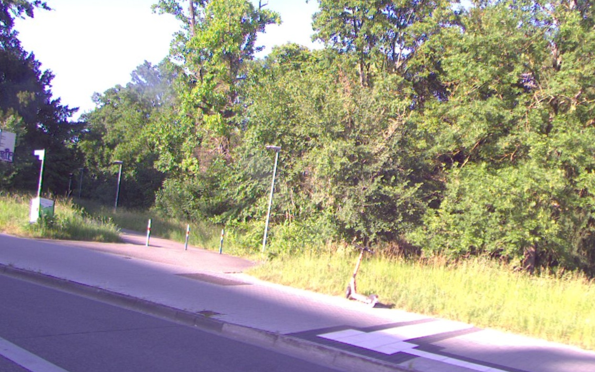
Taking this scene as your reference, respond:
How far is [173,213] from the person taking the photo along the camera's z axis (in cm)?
3672

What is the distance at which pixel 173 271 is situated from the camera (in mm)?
13382

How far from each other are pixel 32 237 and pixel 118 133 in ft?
207

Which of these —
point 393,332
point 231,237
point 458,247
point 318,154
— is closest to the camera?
point 393,332

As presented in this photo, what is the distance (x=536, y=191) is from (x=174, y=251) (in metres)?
13.1

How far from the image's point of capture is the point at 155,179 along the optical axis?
48.7 m

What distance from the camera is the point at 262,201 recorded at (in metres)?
25.0

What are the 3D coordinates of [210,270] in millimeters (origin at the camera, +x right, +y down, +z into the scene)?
(-2317, 2254, 14618)

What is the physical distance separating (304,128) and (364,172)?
2.83m

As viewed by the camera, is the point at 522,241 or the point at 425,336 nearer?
the point at 425,336

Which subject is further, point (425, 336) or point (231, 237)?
point (231, 237)

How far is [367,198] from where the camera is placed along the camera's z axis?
20422 millimetres

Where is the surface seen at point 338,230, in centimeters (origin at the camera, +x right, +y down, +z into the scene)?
(176, 181, 2216)

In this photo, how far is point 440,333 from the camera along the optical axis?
8.35m

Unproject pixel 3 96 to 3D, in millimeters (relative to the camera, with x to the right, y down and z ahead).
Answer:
(-20892, -6023, 42490)

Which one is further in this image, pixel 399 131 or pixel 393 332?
pixel 399 131

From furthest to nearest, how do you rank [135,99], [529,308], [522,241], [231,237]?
1. [135,99]
2. [231,237]
3. [522,241]
4. [529,308]

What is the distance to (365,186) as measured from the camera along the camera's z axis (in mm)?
20222

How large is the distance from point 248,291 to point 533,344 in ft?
19.5

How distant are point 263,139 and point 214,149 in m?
14.1

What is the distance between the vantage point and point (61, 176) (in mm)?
46458

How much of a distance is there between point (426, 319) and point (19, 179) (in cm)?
3779

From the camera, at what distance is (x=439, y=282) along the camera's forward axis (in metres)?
13.7
